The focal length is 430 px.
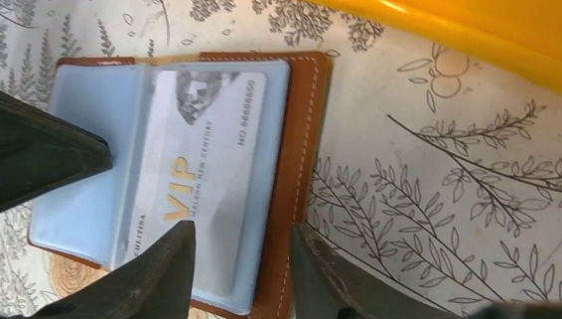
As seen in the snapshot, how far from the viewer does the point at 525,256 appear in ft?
0.415

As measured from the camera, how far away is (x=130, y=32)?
0.211 m

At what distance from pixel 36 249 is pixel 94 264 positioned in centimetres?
5.1

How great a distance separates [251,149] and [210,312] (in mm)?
67

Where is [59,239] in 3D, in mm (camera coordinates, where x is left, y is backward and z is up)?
(108, -198, -39)

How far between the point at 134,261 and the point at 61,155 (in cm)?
10.2

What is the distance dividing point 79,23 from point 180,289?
0.597 feet

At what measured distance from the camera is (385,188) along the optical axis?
14.6 cm

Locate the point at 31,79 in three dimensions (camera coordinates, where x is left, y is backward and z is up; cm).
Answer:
(14.9, -24.5, 4.8)

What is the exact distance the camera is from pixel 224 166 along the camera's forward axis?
163 millimetres

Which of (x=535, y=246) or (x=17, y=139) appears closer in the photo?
(x=535, y=246)

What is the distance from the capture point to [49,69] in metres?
0.238

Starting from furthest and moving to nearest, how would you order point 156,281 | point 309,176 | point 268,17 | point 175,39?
point 175,39, point 268,17, point 309,176, point 156,281

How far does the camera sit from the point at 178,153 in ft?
0.571

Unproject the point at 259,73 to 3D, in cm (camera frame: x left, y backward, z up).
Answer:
(0.8, -16.2, 3.2)

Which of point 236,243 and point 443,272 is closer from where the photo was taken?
point 443,272

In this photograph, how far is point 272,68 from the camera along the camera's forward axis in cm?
16.1

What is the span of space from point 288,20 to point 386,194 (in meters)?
0.078

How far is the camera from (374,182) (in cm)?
14.8

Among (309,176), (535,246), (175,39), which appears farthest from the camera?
(175,39)

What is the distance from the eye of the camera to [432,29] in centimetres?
11.5

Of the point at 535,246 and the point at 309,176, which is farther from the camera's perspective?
the point at 309,176

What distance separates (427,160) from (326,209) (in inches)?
1.47
